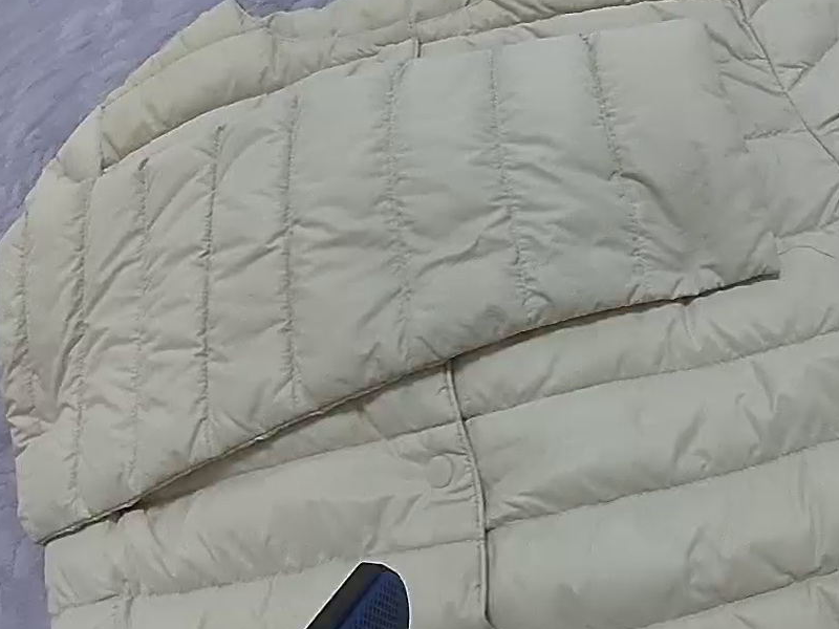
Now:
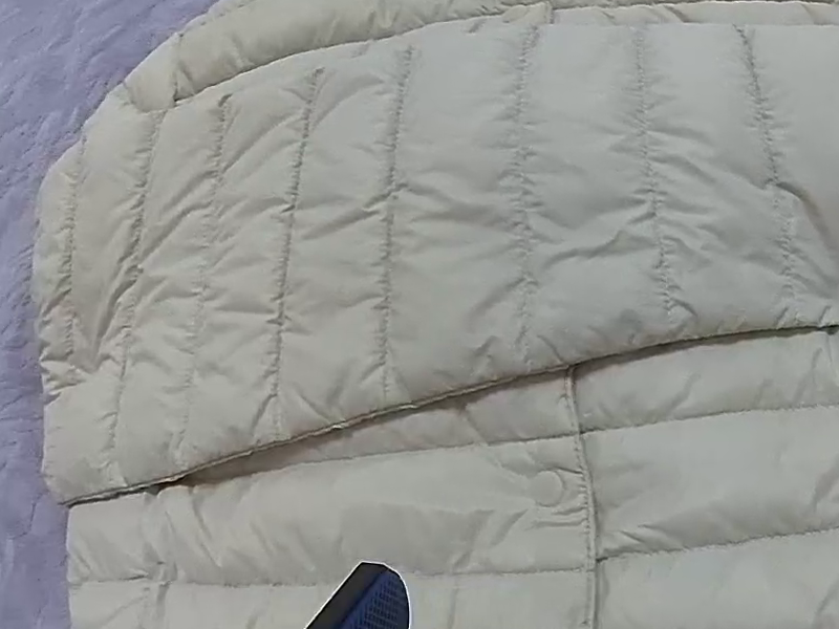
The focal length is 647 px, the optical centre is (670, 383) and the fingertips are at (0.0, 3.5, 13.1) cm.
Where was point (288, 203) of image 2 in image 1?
[203, 249]
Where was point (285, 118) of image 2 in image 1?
[196, 174]
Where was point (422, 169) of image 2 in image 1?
[311, 204]
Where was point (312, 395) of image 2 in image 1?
[235, 414]
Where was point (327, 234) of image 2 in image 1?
[238, 271]
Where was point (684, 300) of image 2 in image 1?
[540, 289]
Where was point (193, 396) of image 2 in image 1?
[139, 429]
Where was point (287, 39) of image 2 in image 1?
[194, 101]
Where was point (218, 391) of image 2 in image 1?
[159, 421]
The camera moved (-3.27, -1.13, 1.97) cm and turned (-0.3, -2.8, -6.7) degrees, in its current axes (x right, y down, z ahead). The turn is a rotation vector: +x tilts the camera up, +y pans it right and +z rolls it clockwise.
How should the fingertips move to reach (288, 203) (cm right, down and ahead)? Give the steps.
Match in image 1: (203, 249)
Lens distortion: too large to triangulate
Depth ≈ 19.1 cm
Right of the camera ≈ -13.3 cm
Down from the camera ≈ -6.3 cm
From the fingertips = (right, down, depth) − fingertips = (-13.3, -6.3, 19.1) − (0.0, 3.5, 13.1) = (-13.3, -9.8, 6.0) cm
If I closed now, would that point be between the fingertips? no
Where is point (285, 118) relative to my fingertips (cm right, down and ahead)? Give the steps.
Match in image 1: (196, 174)
Lens distortion: too large to triangulate
Depth ≈ 19.9 cm
Right of the camera ≈ -14.6 cm
Down from the camera ≈ -10.0 cm
From the fingertips = (right, down, depth) − fingertips = (-14.6, -10.0, 19.9) − (0.0, 3.5, 13.1) = (-14.6, -13.5, 6.8) cm
If I closed now, would that point be between the fingertips? no
